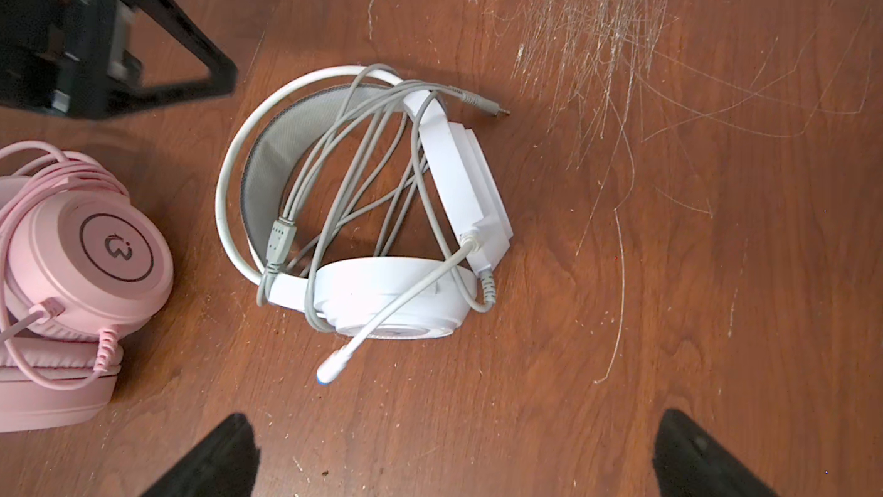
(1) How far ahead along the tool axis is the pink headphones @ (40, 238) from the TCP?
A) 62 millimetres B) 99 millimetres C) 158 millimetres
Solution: C)
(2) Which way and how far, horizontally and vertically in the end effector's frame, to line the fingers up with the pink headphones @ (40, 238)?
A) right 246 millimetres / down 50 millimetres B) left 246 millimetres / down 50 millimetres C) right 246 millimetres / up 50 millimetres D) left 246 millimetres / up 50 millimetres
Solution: B)
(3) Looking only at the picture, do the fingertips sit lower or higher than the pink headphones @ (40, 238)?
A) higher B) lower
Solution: B)
